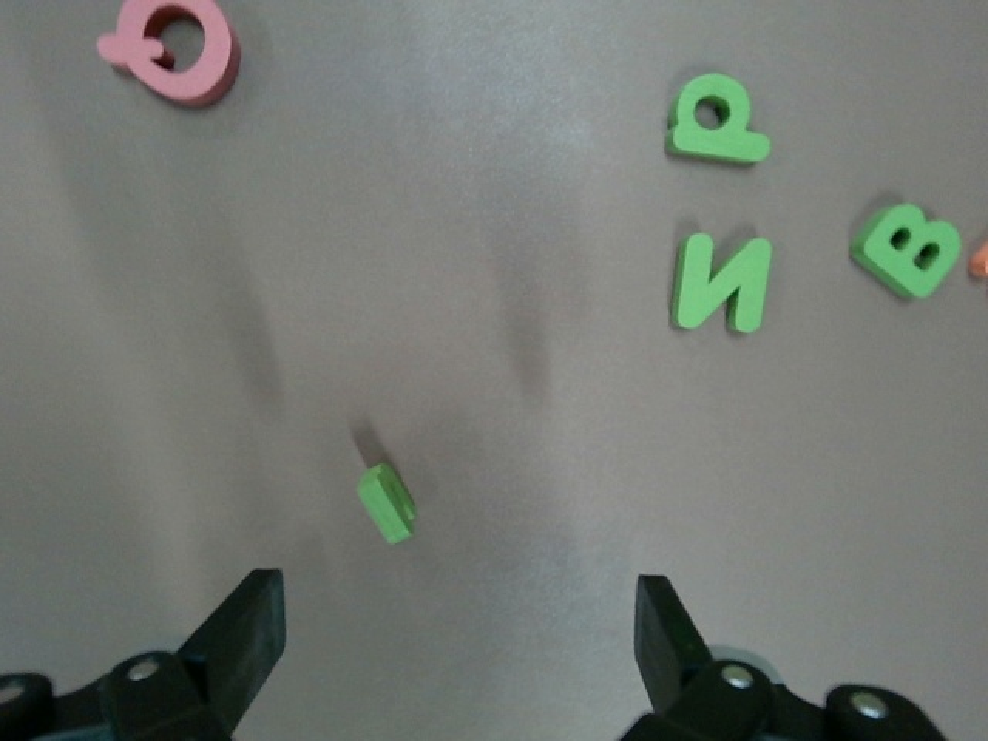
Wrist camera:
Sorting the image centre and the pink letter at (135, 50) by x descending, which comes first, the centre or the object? The centre.
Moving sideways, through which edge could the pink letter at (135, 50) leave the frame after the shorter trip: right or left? Left.
